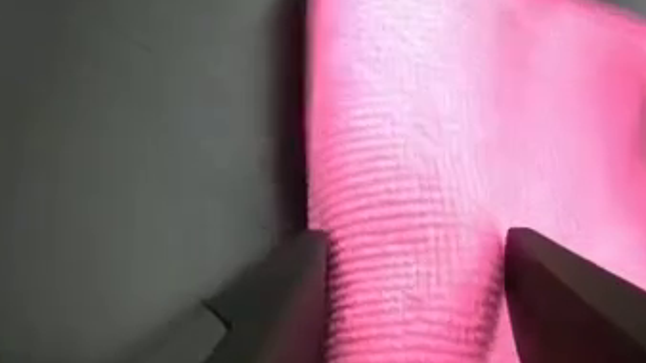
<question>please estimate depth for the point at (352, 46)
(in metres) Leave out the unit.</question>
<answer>0.108</answer>
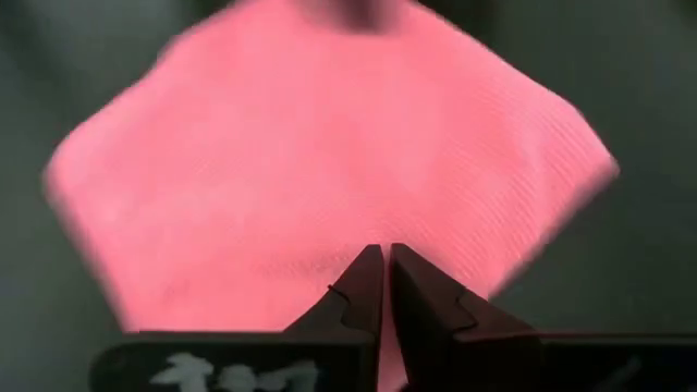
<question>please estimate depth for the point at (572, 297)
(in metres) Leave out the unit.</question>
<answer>0.116</answer>
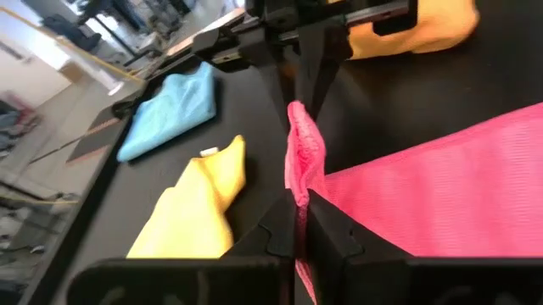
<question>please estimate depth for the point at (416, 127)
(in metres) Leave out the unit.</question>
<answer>0.233</answer>
